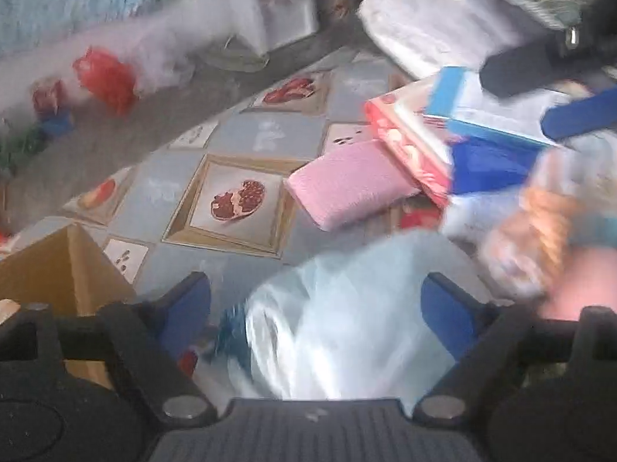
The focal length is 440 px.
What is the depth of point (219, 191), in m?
0.457
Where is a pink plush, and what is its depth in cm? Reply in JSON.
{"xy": [355, 181], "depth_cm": 41.3}
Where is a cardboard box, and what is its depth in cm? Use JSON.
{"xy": [62, 271], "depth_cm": 30.7}
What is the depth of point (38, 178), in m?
1.375
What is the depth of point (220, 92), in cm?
151.7
